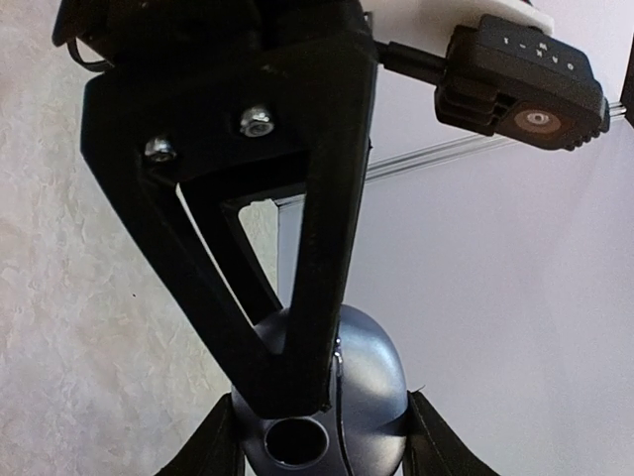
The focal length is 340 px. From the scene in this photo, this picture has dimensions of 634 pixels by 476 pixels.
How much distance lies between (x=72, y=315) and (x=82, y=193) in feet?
0.441

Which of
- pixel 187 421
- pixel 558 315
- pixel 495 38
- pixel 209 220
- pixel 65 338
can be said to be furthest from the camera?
pixel 558 315

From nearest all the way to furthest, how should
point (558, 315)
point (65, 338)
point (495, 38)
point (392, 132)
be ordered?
point (495, 38), point (65, 338), point (558, 315), point (392, 132)

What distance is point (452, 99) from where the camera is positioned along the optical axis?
0.086m

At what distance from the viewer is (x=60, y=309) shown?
0.833ft

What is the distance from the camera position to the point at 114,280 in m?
0.330

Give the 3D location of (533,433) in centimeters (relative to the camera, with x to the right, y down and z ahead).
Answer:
(34.5, 31.7, 40.3)

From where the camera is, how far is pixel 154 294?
383 millimetres

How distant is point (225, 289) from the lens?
0.068 meters

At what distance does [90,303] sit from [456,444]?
1.154ft

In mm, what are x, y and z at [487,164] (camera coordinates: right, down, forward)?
(376, -161, 677)

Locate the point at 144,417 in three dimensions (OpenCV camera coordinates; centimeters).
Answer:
(-19.4, 20.2, 30.5)

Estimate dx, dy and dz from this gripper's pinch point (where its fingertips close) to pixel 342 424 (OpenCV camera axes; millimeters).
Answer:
(4, -8, -21)

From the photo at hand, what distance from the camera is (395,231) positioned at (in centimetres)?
69.1

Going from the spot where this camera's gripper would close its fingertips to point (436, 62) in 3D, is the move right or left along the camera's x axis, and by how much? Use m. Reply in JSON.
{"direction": "right", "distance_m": 0.033}

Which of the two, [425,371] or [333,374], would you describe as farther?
[425,371]

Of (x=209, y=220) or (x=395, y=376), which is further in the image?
(x=209, y=220)

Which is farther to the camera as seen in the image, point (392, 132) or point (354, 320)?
point (392, 132)

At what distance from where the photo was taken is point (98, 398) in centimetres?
26.1

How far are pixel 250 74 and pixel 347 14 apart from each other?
21mm

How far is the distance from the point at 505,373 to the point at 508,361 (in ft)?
0.069

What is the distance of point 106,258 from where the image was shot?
326 mm

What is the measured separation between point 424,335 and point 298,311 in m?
0.559

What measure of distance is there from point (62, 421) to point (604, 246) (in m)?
0.837

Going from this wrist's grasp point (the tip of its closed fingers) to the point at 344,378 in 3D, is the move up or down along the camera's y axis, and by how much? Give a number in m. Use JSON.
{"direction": "up", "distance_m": 0.020}

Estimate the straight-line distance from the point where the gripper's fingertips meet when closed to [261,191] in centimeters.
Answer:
7.1

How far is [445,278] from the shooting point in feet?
1.971
